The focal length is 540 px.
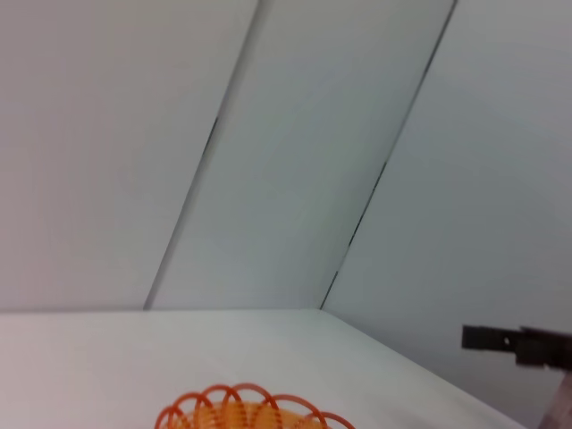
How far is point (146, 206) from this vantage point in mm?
519

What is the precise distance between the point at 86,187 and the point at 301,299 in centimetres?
45.4

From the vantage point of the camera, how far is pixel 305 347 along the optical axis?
2.225 ft

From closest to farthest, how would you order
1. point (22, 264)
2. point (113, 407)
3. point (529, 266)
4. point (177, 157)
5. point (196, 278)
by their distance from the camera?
point (113, 407)
point (22, 264)
point (177, 157)
point (196, 278)
point (529, 266)

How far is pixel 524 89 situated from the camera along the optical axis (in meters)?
0.79

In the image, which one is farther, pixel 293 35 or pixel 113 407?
pixel 293 35

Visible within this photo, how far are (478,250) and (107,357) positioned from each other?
1.832 feet

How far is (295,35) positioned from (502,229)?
42.0 centimetres

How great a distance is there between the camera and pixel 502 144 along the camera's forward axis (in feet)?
2.61

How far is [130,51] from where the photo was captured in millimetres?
440

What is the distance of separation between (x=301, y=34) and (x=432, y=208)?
36.8 centimetres

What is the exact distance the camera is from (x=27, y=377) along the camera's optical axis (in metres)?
0.37

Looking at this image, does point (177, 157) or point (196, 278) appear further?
point (196, 278)

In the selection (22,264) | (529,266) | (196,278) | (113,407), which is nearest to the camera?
(113,407)

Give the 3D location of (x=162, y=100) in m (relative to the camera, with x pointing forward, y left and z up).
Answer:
(0.483, 0.104, 0.103)

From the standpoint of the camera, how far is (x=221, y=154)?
0.57 meters

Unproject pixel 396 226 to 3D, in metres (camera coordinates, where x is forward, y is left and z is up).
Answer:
(0.856, -0.183, -0.015)

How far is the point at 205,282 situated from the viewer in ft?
2.10

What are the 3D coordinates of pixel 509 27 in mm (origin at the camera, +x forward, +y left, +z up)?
(804, -336, 278)

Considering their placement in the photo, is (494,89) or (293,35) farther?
(494,89)

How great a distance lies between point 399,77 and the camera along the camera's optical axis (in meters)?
0.79

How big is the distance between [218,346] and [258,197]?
18.4 centimetres

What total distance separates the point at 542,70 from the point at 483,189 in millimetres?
184
